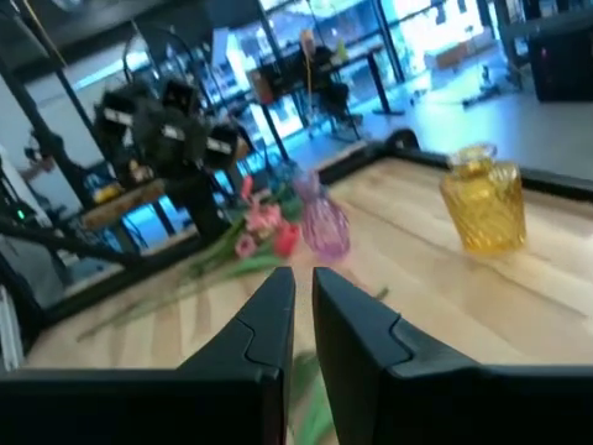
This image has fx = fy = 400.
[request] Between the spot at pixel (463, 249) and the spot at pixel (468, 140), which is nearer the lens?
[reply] the spot at pixel (463, 249)
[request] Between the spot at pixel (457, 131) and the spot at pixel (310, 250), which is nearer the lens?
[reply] the spot at pixel (310, 250)
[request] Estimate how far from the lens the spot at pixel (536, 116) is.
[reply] approx. 295 cm
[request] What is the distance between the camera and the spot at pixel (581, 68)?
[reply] approx. 275 cm
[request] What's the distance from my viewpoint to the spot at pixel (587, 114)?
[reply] approx. 265 cm
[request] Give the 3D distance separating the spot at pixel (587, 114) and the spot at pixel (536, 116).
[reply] approx. 34 cm
